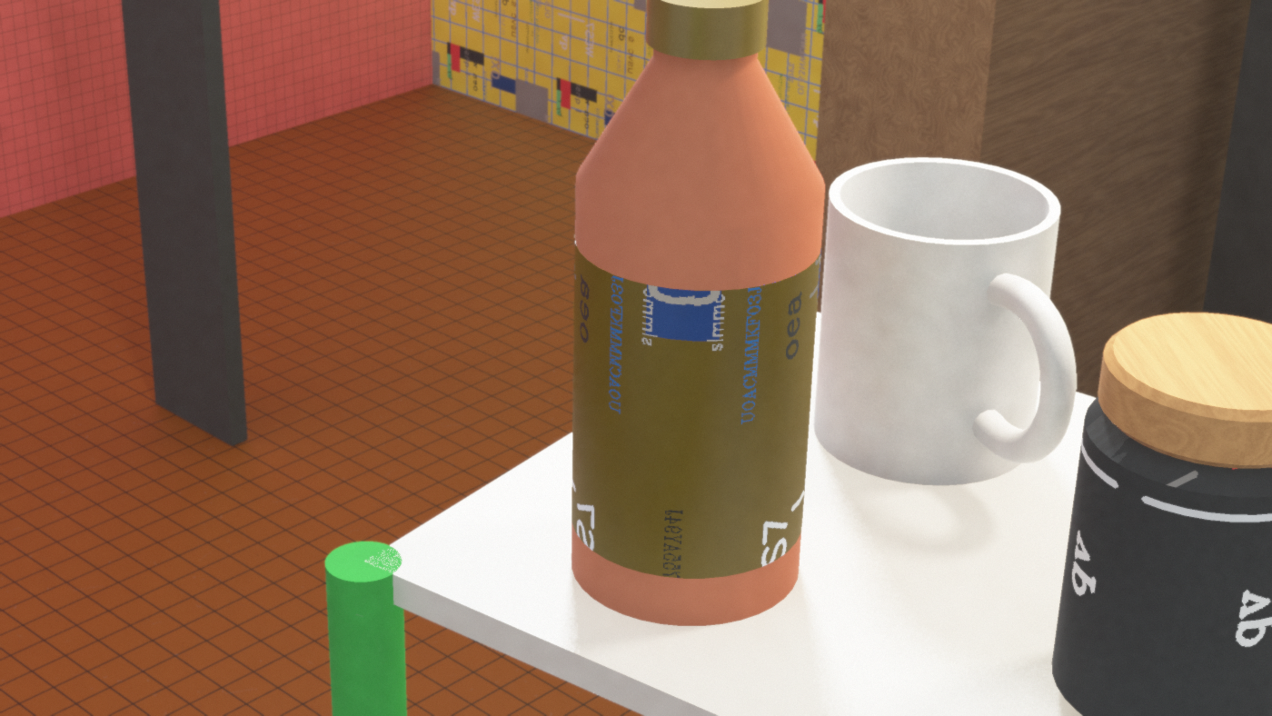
What's the length of the vector from the bottle located at <694, 330> to the mug located at <940, 323>? Answer in a sentence.
The 3D distance between the bottle located at <694, 330> and the mug located at <940, 323> comes to 0.11 metres.
From this vantage point, how far off is the bottle located at <694, 330>? Answer in a sentence.
The distance from the camera to the bottle located at <694, 330> is 0.53 metres.
How much distance separates the camera from the mug located at <940, 323>? Answer in a sentence.
The mug located at <940, 323> appears at a camera distance of 0.61 metres.
please estimate depth for the spot at pixel <782, 283>
Answer in a sentence.
The camera sees the spot at pixel <782, 283> at a depth of 0.53 metres.
